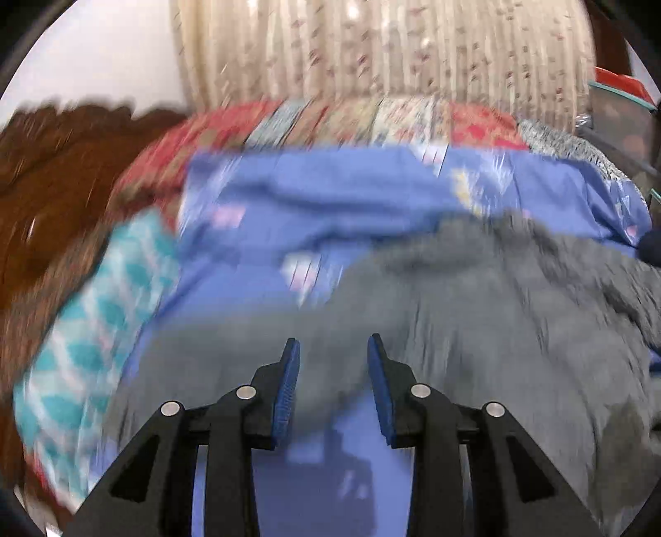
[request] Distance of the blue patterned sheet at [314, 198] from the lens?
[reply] The blue patterned sheet at [314, 198] lies at roughly 0.449 m from the camera.
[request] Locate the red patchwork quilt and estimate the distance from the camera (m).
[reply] [372, 120], 0.472 m
